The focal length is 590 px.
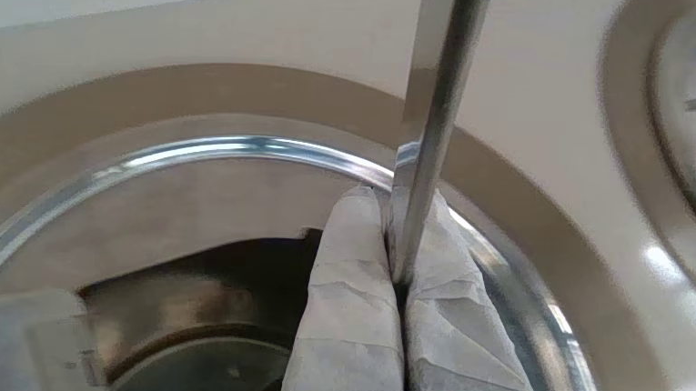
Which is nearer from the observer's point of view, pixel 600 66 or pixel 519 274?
pixel 519 274

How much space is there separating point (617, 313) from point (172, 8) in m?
0.248

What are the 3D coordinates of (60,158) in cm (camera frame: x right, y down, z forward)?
(-11.0, -1.4, 22.5)

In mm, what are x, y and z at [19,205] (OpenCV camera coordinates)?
(-118, 4, 209)

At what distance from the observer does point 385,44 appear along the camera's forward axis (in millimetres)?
314

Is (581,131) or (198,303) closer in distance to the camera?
(198,303)

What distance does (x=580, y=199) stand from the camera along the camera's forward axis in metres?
0.288

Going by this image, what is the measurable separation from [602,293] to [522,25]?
16.9 cm

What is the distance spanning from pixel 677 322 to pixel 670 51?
0.179m

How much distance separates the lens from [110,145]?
9.20 inches

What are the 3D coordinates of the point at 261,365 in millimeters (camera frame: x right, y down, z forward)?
(-31, 61, 207)

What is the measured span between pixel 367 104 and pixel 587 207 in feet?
0.382

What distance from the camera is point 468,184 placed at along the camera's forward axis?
0.277m

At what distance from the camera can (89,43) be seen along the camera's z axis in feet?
0.871

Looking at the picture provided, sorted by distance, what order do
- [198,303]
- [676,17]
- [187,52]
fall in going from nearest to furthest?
[198,303] < [187,52] < [676,17]

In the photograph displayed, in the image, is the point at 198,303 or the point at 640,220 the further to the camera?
the point at 640,220

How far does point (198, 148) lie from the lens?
24.5 centimetres

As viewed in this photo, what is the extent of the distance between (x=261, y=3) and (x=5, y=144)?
0.143m

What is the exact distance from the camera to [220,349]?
20.7cm

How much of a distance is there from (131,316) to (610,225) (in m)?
0.218

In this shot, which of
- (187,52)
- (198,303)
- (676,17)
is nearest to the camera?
(198,303)

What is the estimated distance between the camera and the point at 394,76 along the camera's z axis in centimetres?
30.5

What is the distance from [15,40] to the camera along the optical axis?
0.256 m
